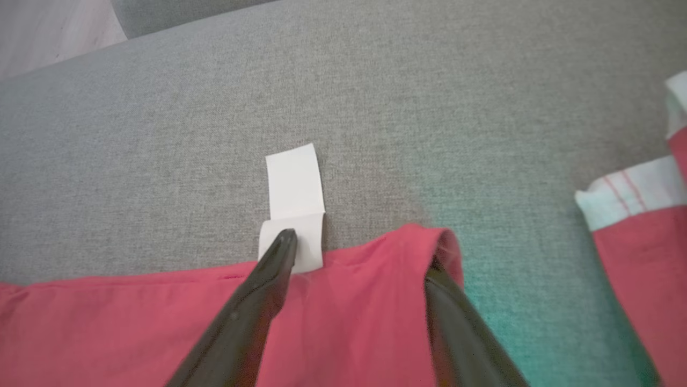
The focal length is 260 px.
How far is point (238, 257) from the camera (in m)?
0.118
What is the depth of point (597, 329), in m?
0.087
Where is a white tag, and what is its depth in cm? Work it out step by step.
Pixel: (296, 188)
Edge pixels: (268, 206), (325, 209)
Apparent span = √((325 − 268)² + (209 − 206)²) = 57 px
Actual span ≈ 2.7 cm
Distance = focal length × actual span / apparent span = 260 × 2.7 / 57 = 12.3 cm
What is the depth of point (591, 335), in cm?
8.7
